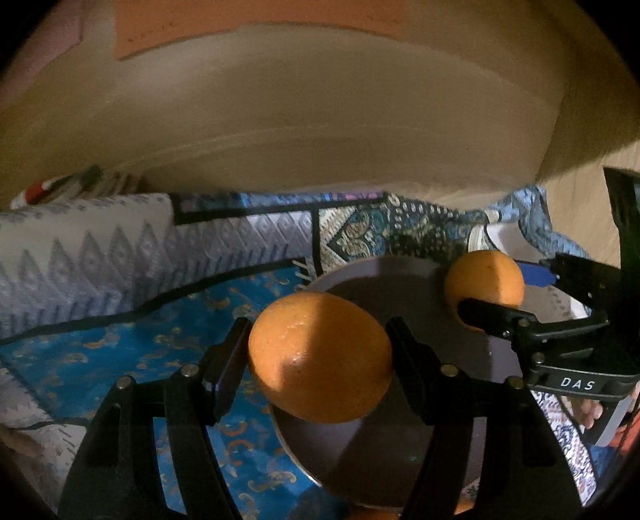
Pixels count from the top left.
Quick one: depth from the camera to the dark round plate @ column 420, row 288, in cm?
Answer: 19.5 centimeters
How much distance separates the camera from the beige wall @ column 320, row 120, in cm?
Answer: 16.6 centimeters
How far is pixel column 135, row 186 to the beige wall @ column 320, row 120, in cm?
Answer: 15.1 centimeters
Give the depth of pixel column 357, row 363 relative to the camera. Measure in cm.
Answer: 8.3 centimeters
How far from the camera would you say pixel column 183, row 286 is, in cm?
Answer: 14.0 centimeters
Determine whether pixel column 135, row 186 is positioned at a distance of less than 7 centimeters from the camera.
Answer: no
